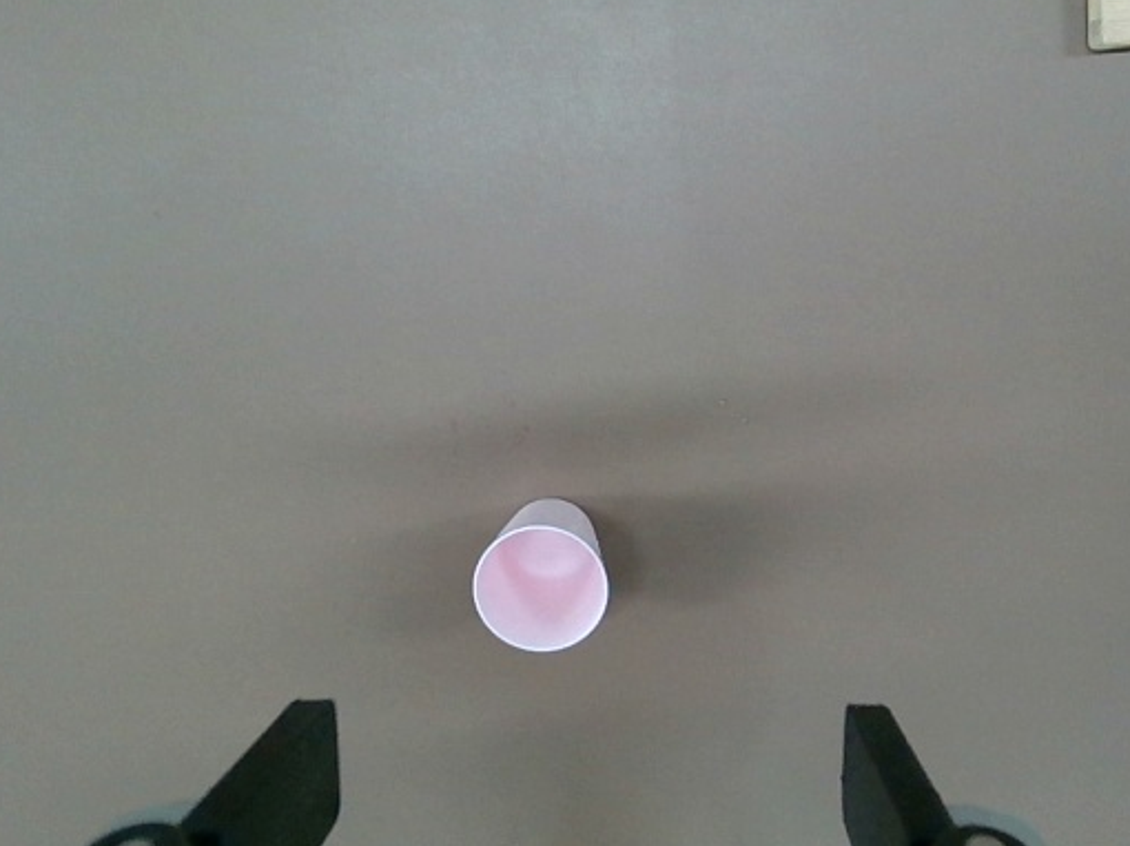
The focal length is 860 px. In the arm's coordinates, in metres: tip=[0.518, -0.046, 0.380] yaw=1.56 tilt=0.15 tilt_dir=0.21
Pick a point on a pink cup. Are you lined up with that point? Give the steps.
Pink cup: at (541, 579)
Spot straight below the gripper: (612, 357)
Error right in the image ≈ -0.049 m
Error up in the image ≈ -0.140 m
Image right, in the arm's axes = (cos(yaw), sin(yaw)) = (cos(1.56), sin(1.56)) = (0.011, 1.000)
Image up, in the arm's axes = (-sin(yaw), cos(yaw)) = (-1.000, 0.011)
Move = error right × image right + error up × image up = -0.049 × (0.011, 1.000) + (-0.140) × (-1.000, 0.011) = (0.139, -0.051) m
Goal = tip + move = (0.518, -0.046) + (0.139, -0.051) = (0.657, -0.097) m
Length of the move = √(0.139² + (-0.051)²) = 0.148 m
Lined up (within 0.02 m)? 0.148 ≥ 0.02, so no
